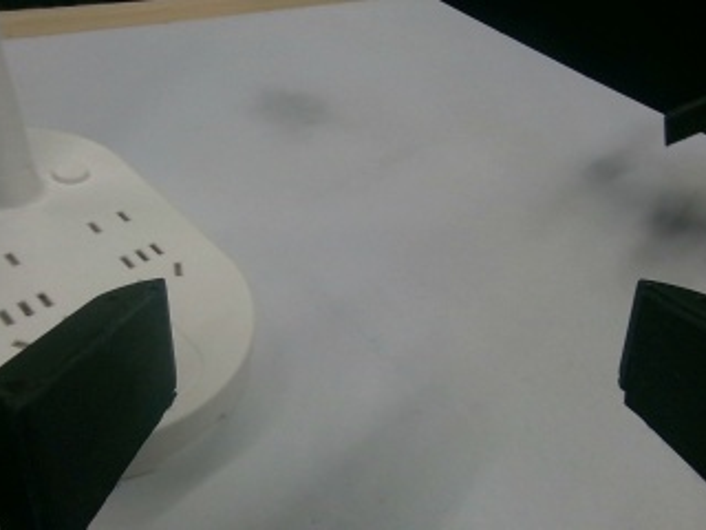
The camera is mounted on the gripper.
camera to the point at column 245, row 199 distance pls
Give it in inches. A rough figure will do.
11 in
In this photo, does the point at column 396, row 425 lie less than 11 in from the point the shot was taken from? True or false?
true
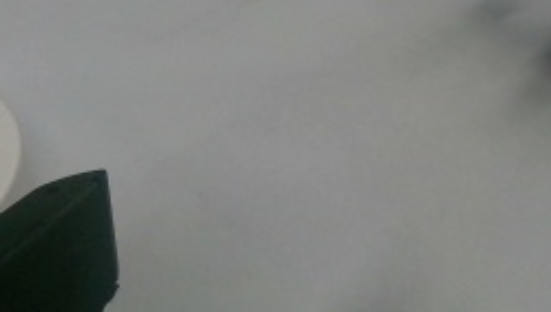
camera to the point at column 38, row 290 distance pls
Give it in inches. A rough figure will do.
3 in
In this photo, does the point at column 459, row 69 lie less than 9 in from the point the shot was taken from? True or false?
false
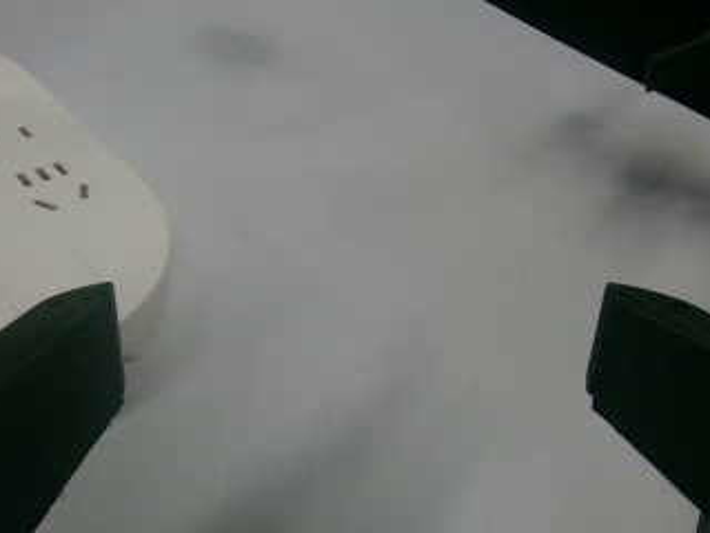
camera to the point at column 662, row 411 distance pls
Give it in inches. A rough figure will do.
3 in
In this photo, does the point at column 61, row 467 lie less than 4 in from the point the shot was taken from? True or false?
true
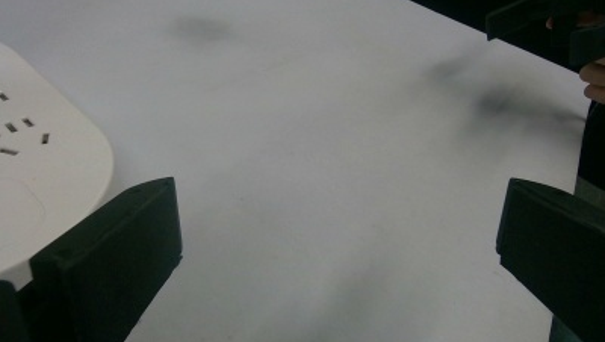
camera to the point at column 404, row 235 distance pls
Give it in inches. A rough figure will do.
8 in
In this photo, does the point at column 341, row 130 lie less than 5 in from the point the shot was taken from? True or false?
false
